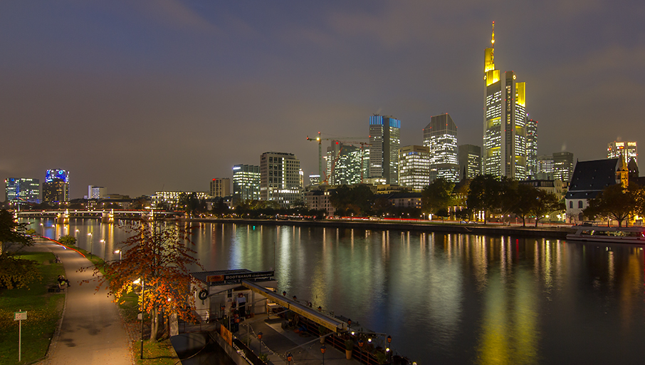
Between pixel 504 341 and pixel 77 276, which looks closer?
pixel 504 341

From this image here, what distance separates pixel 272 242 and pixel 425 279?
42918 mm

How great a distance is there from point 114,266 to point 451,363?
15889 mm

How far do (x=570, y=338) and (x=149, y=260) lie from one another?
22.9 meters

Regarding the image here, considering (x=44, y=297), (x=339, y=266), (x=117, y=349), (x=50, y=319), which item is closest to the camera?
(x=117, y=349)

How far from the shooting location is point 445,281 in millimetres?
38373

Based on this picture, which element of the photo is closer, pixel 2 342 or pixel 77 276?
pixel 2 342

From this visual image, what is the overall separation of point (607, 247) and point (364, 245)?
38.6m

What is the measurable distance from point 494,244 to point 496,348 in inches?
2056

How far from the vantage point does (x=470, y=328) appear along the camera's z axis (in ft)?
79.5

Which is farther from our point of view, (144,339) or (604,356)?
(604,356)

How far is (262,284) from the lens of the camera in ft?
67.9

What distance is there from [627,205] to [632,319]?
58499 mm

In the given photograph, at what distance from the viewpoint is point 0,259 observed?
18256 millimetres

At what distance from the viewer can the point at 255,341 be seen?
17.3 metres

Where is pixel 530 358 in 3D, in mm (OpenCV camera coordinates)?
(10261, 8688, 19782)

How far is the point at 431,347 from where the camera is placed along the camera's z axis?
69.3ft

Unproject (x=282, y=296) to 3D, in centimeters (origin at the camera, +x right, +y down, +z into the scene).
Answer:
(-182, 519, 1814)

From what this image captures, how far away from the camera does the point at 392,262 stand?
50.7 meters

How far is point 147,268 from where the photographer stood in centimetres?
1713

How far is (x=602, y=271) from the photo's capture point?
42.6 metres

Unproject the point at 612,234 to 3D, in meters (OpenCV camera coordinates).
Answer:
(50.18, 8.97, 69.28)

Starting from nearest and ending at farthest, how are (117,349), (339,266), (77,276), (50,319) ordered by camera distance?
(117,349) < (50,319) < (77,276) < (339,266)
